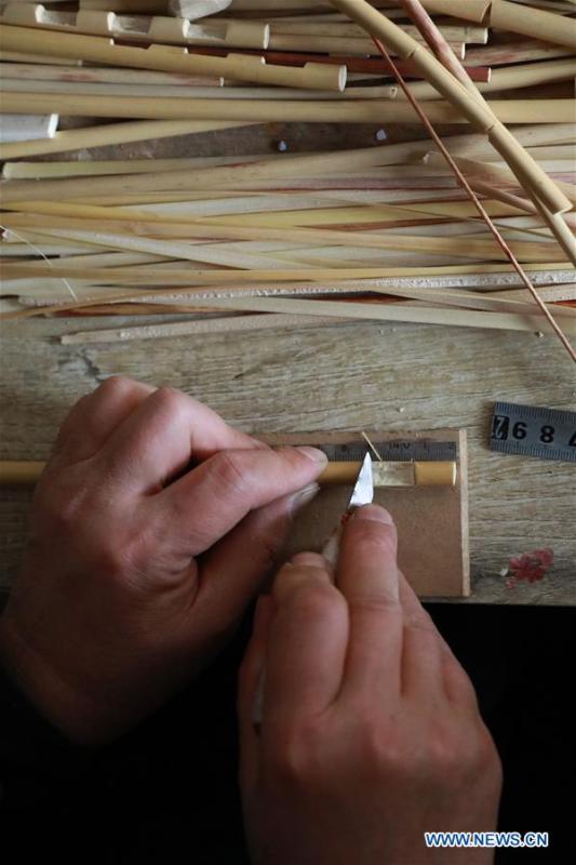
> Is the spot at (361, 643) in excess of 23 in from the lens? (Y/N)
N
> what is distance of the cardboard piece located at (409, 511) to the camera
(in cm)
53.2
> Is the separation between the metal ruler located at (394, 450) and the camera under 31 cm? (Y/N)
N
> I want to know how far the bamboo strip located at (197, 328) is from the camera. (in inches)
21.8
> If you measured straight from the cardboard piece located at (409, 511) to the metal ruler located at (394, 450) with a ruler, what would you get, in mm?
26
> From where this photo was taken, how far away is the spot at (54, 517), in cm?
50.5
